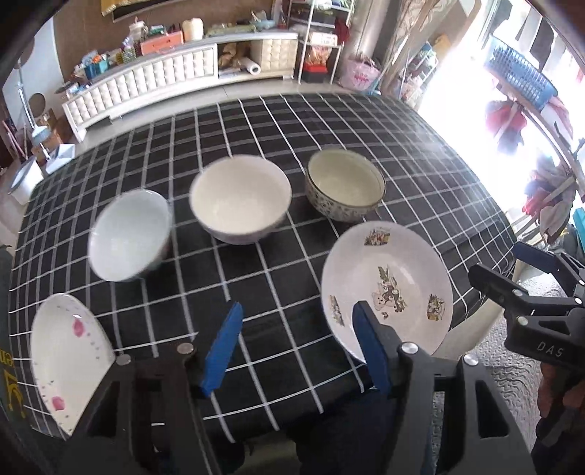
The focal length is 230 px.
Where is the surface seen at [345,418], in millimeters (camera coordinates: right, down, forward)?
(53, 185, 181)

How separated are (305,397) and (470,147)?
6.463ft

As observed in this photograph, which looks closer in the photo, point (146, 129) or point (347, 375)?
point (347, 375)

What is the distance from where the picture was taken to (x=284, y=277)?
25.8 cm

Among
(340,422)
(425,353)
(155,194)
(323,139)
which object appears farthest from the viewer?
(323,139)

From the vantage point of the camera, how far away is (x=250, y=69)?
1230 millimetres

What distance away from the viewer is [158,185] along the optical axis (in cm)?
29.5

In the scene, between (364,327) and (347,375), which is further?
(347,375)

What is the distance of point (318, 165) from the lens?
0.28 m

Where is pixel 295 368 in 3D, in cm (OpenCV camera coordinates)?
(-0.1, 13.1, 21.1)

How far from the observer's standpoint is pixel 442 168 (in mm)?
422

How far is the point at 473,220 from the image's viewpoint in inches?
14.18

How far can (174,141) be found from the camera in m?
0.34

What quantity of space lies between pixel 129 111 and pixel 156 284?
1660 millimetres

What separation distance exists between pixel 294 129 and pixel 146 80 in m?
1.42

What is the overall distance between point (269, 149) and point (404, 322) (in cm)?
33.5

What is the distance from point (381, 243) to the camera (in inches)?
11.03

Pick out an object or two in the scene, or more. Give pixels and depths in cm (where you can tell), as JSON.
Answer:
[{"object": "patterned bowl", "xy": [346, 184], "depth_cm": 29.6}, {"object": "pink-flowered plate", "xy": [69, 365]}, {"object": "black tablecloth", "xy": [277, 128], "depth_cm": 39.0}, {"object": "small white bowl", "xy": [132, 234], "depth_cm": 22.9}, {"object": "plain white bowl", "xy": [240, 199], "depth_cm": 27.9}]
